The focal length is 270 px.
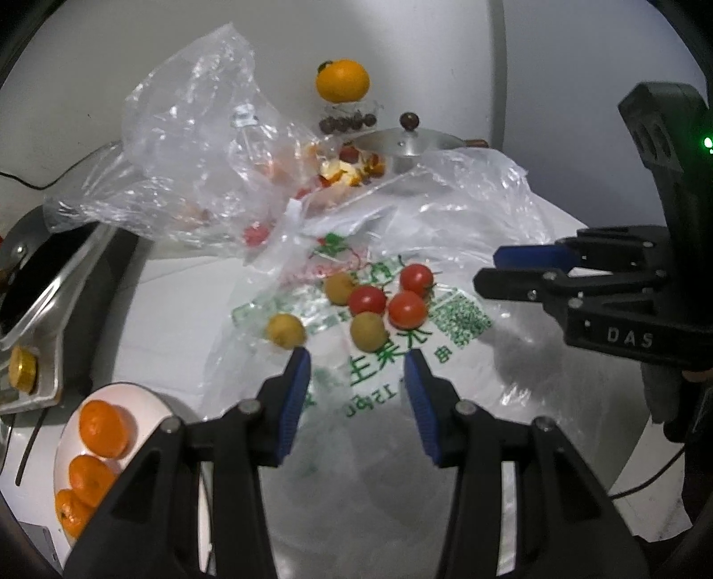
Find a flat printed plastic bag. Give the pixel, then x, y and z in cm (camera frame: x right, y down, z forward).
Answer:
(392, 356), at (2.7, 4.8, 18.7)

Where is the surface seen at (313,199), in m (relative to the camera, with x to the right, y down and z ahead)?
(-0.035, -0.074, 0.220)

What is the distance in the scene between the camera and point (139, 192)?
0.258 meters

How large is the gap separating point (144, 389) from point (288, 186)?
0.833 feet

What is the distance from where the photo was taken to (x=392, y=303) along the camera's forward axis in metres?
0.195

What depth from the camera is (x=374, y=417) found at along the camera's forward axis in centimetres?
15.5

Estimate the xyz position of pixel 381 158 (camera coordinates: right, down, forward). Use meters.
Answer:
(0.037, -0.175, 0.341)

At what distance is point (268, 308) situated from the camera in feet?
0.685

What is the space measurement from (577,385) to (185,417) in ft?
0.946

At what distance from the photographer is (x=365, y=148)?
1.109 ft

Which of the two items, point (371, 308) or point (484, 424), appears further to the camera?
point (371, 308)

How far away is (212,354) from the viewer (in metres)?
0.192

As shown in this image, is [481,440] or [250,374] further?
[250,374]

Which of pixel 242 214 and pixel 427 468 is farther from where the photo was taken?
pixel 242 214

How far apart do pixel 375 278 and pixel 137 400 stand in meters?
0.223

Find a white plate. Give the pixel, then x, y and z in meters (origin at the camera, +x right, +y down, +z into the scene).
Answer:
(151, 405), at (-0.138, 0.081, 0.134)

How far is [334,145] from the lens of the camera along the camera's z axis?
415 mm

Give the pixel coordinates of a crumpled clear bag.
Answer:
(200, 147)

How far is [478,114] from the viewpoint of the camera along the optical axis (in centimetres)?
65.9

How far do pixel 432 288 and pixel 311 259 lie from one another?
4.18 inches
